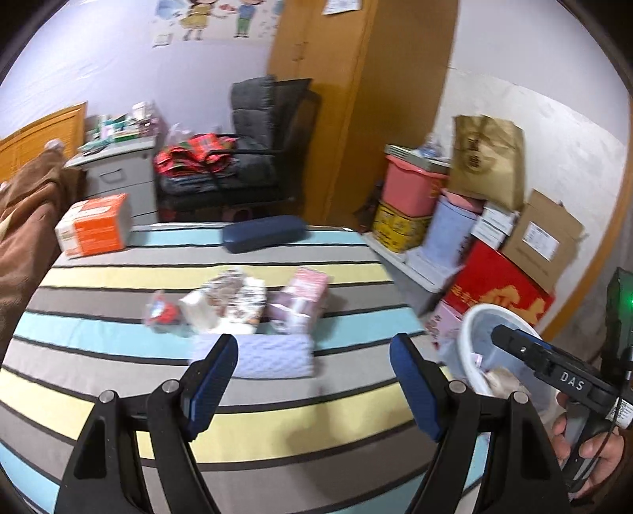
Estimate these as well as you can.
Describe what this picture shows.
A wide-angle view of a cluttered bedroom, with dark gripper jaws and part of a hand in front of a striped bed that has several packages on it, and a chair, a cabinet and stacked boxes behind.
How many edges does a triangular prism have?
Nine edges
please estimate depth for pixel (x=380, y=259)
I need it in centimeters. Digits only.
100.7
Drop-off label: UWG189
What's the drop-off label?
The drop-off label is UWG189.
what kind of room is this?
A bedroom
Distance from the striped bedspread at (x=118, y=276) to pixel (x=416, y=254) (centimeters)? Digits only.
96.2
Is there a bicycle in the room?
No, there's no bicycle in view.
